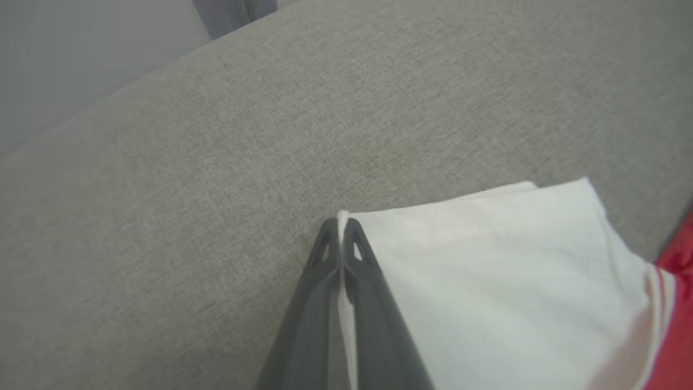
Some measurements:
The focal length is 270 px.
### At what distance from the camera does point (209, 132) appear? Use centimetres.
about 13 cm

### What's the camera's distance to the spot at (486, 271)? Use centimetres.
about 11 cm

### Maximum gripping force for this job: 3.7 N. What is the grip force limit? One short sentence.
The grip force limit is 3.7 N.

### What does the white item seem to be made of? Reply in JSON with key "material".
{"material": "fabric"}

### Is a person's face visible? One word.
No

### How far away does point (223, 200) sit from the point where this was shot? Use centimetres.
about 12 cm

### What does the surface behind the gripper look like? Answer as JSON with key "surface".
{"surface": "plain grey, finely textured"}

